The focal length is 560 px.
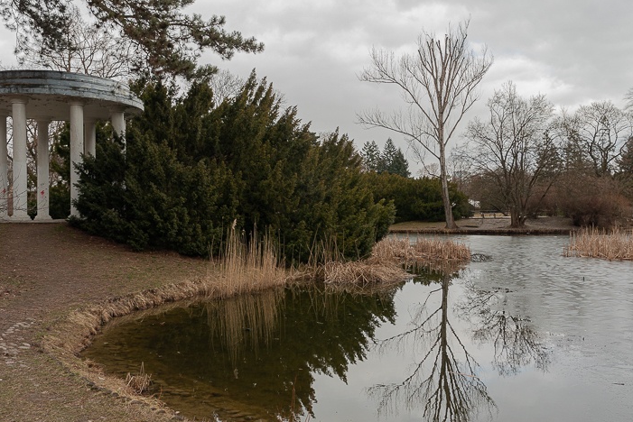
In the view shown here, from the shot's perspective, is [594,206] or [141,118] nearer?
[141,118]

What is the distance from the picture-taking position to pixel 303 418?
178 inches

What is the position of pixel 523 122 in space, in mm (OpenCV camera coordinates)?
(10695, -4603, 29208)

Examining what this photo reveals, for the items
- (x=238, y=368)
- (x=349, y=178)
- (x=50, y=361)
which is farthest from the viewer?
(x=349, y=178)

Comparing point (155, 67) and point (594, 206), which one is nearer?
point (155, 67)

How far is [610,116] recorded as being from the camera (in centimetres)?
3762

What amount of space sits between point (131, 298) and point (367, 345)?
149 inches

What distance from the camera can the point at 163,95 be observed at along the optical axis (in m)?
12.7

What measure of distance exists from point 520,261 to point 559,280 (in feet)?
14.1

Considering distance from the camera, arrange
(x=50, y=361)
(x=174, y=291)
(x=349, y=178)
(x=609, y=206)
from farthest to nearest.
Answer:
1. (x=609, y=206)
2. (x=349, y=178)
3. (x=174, y=291)
4. (x=50, y=361)

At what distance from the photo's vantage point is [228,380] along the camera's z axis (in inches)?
215

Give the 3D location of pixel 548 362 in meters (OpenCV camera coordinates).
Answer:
(2.53, 1.65, 6.16)

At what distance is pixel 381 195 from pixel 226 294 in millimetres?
23268

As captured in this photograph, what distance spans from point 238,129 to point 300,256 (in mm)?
3243

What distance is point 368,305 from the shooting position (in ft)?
32.5

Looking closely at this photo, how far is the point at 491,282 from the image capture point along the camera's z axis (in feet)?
40.2

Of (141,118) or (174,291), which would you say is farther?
(141,118)

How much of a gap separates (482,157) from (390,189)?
5.65 m

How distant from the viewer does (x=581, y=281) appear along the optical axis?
12.0 metres

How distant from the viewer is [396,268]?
549 inches

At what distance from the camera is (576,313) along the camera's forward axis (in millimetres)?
8727

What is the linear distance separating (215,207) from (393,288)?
13.6ft

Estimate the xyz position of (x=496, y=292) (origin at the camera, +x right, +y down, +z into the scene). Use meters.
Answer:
(3.47, 1.58, 10.91)
